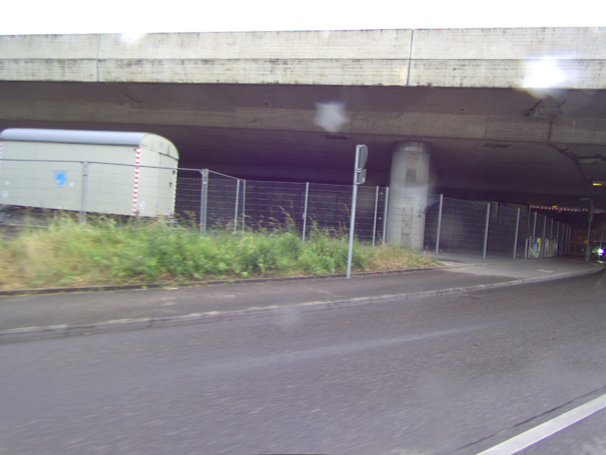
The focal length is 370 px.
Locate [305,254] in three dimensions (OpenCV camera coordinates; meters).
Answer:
(0.06, 0.63, 9.11)

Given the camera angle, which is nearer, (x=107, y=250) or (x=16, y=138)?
(x=107, y=250)

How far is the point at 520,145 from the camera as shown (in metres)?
15.0

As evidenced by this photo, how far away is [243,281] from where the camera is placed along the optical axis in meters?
7.89

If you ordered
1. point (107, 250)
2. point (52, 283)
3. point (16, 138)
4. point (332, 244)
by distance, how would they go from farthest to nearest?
point (16, 138)
point (332, 244)
point (107, 250)
point (52, 283)

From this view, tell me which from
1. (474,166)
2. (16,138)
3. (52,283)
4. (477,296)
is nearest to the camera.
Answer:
(52,283)

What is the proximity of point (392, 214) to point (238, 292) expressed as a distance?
1030 cm

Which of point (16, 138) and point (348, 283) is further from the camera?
point (16, 138)

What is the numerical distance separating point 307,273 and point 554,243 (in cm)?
2231

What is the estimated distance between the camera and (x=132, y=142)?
1063 cm

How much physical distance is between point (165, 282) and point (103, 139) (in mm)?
5958

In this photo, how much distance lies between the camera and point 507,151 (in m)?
16.5

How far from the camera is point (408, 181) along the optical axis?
15432mm

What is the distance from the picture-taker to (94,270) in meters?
6.92

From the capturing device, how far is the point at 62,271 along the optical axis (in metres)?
6.72

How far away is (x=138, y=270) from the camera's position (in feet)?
23.5

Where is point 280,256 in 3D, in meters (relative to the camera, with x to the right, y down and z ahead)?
(-0.56, 0.69, 9.05)

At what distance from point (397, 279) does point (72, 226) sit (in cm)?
751

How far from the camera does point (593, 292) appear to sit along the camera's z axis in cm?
921

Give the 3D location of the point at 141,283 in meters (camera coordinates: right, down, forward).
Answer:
(-3.07, 1.02, 6.99)

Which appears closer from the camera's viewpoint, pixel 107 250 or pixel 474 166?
pixel 107 250

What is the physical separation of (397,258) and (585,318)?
17.0 feet

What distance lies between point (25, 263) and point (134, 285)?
1915 millimetres
